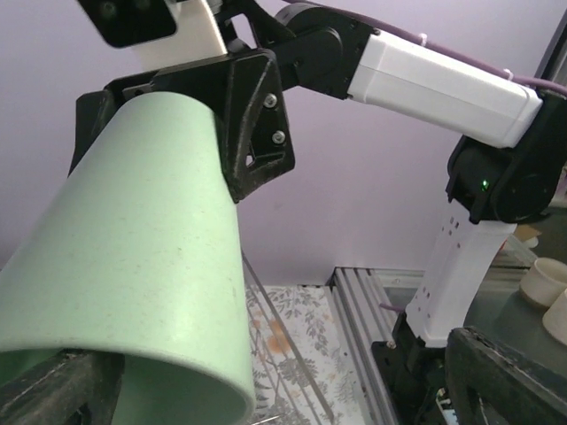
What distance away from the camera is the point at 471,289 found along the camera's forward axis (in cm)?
46.0

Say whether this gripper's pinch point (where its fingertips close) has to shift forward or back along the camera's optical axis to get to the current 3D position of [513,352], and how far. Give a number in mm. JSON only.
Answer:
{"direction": "back", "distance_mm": 23}

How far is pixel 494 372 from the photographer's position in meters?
0.070

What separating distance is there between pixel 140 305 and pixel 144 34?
0.541 feet

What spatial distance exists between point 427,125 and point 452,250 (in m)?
0.357

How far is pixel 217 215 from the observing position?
0.133m

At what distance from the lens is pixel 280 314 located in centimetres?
71.6

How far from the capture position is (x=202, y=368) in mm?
90

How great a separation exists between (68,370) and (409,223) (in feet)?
2.719

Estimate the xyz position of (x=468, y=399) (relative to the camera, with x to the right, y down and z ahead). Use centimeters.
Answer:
(3.9, 4.0, 8.1)

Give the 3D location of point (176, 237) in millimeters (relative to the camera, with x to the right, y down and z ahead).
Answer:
(-31, 7, 110)

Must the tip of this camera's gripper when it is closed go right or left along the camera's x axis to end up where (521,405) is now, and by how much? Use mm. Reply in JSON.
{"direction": "right", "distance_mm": 39}

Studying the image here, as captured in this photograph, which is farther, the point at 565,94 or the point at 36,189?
the point at 36,189

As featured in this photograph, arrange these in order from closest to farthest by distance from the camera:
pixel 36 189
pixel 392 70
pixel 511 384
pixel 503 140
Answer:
pixel 511 384, pixel 392 70, pixel 503 140, pixel 36 189

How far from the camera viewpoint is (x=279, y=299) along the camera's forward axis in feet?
2.466

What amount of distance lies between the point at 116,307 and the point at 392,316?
737 millimetres

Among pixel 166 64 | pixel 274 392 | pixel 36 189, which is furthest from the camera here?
pixel 36 189

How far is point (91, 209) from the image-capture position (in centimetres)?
10.8

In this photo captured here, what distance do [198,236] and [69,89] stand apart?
0.621 metres

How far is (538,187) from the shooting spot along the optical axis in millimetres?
376

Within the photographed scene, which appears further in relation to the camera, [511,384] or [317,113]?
[317,113]

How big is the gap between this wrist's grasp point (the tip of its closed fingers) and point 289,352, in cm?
58.2

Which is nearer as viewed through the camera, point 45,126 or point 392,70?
point 392,70

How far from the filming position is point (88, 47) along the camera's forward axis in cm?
58.1

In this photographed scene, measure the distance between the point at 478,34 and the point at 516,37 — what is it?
72mm

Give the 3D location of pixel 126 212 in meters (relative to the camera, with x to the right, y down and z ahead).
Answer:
(-0.045, 0.000, 0.108)

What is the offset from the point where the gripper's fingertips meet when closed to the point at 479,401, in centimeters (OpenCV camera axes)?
(3.7, 0.1, -2.3)
